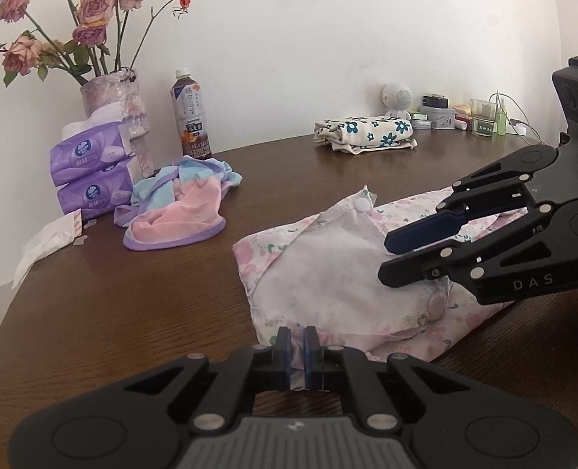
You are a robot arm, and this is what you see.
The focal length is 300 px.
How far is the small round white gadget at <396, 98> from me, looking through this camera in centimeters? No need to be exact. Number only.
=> 68
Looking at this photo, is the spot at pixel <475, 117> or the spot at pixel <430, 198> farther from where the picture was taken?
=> spot at pixel <475, 117>
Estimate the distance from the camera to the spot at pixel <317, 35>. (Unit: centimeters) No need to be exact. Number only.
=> 61
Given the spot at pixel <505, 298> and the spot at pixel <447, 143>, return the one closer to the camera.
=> spot at pixel <505, 298>
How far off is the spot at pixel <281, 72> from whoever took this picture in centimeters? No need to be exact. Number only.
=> 63
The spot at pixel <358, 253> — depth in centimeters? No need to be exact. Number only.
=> 20
